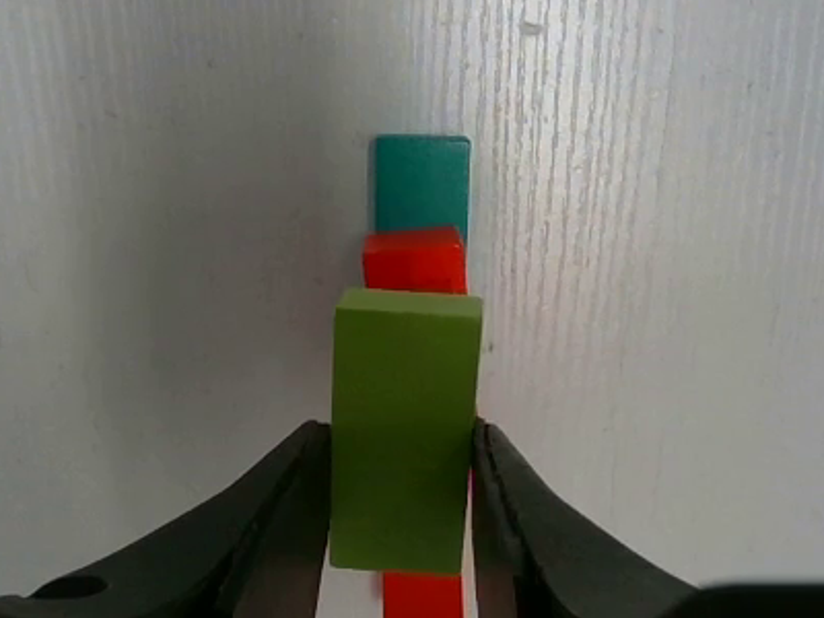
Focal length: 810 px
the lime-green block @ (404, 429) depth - 14 cm
